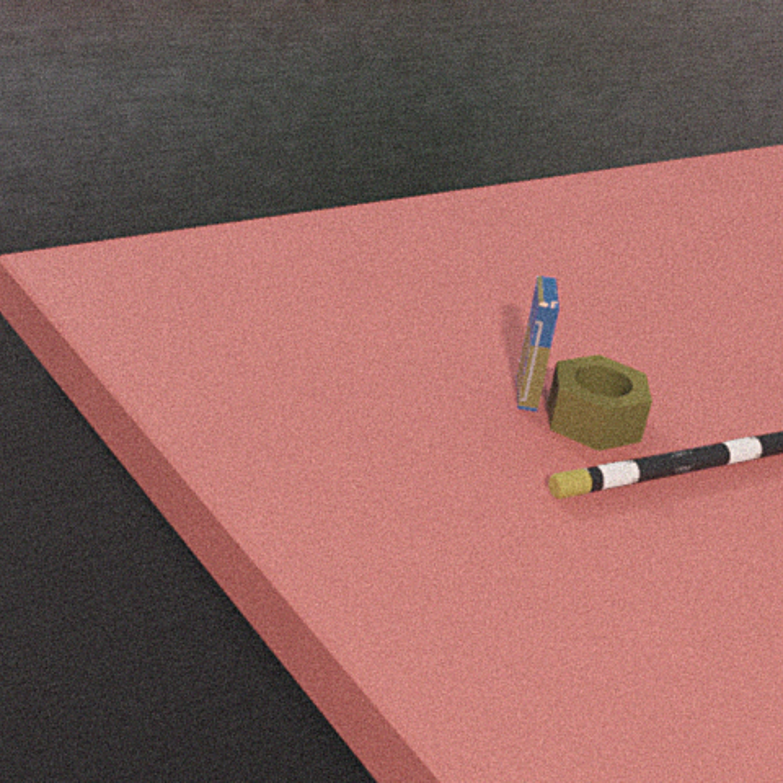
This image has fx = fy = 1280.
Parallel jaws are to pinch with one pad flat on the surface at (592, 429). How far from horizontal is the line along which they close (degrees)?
0
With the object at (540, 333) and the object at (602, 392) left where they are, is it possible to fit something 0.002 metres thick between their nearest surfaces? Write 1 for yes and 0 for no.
1
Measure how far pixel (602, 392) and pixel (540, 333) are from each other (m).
0.045
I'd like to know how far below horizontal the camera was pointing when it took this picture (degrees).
31
